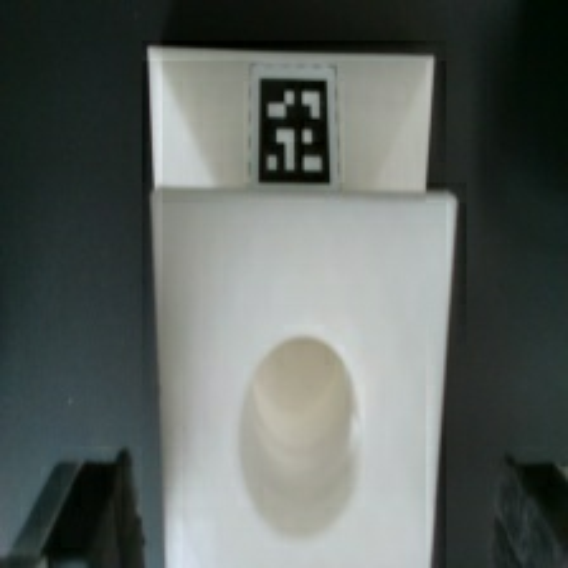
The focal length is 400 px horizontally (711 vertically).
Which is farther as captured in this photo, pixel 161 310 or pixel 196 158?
pixel 196 158

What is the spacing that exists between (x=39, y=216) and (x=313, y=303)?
0.11 metres

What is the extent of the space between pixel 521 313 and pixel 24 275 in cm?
17.6

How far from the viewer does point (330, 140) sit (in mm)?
112

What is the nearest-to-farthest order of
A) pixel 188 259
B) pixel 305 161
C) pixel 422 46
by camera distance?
1. pixel 188 259
2. pixel 305 161
3. pixel 422 46

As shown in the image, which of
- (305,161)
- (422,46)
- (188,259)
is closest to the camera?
(188,259)

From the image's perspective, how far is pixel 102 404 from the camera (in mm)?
146

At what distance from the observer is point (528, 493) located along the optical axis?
7.4 cm

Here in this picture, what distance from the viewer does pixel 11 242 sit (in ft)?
0.45

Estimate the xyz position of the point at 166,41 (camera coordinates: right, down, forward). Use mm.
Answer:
(-39, -43, 129)

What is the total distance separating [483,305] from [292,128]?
0.08 m

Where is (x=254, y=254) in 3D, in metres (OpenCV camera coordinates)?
(-0.006, -0.003, 0.072)

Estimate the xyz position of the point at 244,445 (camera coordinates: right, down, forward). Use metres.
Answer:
(-0.009, 0.019, 0.083)

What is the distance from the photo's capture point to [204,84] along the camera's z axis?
4.45 inches

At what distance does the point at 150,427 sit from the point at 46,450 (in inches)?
1.52

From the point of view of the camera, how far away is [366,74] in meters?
0.12

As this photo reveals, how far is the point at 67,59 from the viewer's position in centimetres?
12.9

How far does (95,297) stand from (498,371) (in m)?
0.15

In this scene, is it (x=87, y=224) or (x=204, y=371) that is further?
(x=87, y=224)

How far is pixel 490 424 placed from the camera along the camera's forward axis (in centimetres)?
15.3

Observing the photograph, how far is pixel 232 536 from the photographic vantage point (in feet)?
0.27

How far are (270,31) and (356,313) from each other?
0.246 ft

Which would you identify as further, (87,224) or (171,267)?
(87,224)
